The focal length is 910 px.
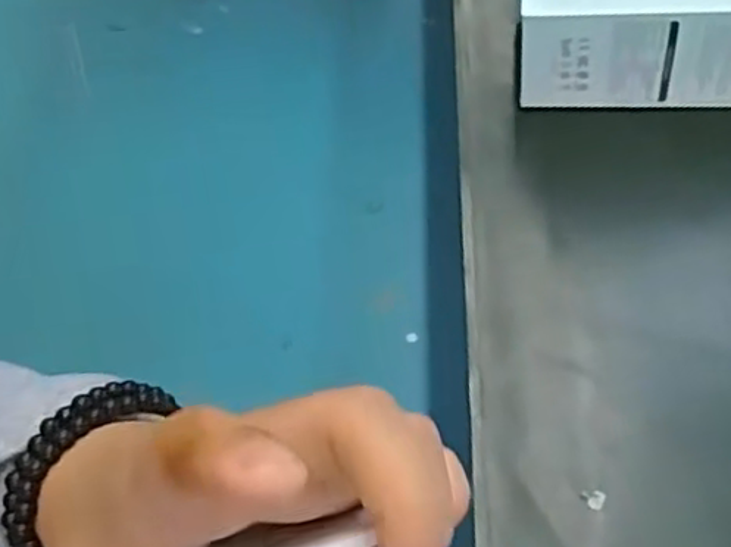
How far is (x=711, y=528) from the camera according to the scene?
32.8cm

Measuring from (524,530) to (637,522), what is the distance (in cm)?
4.3

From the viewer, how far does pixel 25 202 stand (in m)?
2.310

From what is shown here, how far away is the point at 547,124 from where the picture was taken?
0.450 m

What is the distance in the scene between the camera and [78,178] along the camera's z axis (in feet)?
7.522

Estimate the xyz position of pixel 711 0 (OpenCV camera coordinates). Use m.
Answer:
(0.153, -0.121, 0.392)

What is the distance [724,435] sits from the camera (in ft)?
1.138

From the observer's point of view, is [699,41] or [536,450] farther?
[699,41]

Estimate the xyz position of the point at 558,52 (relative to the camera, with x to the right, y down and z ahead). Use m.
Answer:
(0.090, -0.103, 0.418)

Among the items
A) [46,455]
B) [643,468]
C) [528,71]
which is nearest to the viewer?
[46,455]

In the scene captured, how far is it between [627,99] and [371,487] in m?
0.313

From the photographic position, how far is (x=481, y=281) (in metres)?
0.397

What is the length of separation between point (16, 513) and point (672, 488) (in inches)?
9.01

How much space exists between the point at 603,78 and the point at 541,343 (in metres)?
0.137

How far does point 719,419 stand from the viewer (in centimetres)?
35.1

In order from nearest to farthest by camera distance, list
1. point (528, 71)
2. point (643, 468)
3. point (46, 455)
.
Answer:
point (46, 455)
point (643, 468)
point (528, 71)

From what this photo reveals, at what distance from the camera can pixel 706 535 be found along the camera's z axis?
1.070 feet

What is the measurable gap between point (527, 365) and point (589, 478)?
0.177ft

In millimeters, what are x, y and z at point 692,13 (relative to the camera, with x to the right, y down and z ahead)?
(144, -115, 392)

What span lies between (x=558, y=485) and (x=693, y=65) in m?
0.207

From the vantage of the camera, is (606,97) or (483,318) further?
(606,97)

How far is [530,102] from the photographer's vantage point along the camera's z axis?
44.7 cm
